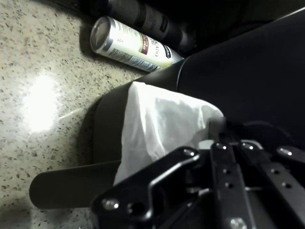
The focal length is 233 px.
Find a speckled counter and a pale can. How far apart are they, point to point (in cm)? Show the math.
Speckled counter: pixel (16, 63), depth ≈ 25.9 cm
Pale can: pixel (134, 44), depth ≈ 34.0 cm
Gap across the image ≈ 12.4 cm
Depth gap = 34.0 - 25.9 = 8.1 cm
Straight-line distance = √(gap across the image² + depth gap²) = √(12.4² + 8.1²) = 14.8 cm
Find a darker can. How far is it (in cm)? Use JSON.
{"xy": [157, 23], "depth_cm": 39.3}
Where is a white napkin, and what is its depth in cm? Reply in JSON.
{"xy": [170, 118], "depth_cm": 17.1}
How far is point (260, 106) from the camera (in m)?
0.164
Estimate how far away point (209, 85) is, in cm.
19.6
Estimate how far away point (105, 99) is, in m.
0.300
